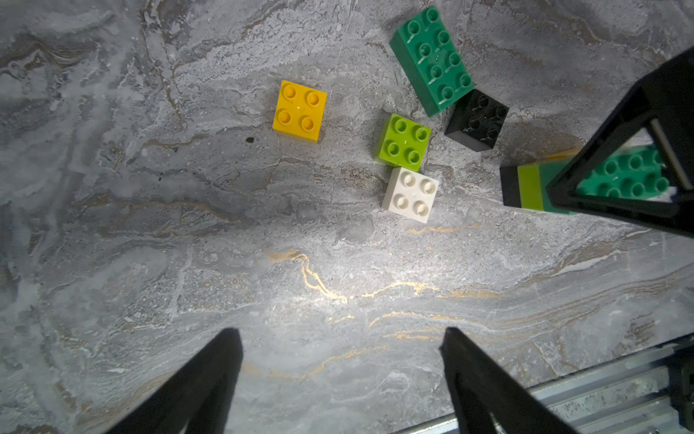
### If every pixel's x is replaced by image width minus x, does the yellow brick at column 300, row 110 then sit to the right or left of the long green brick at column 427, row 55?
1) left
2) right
2) right

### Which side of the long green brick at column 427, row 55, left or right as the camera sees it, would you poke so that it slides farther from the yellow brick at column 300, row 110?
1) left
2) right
1) left

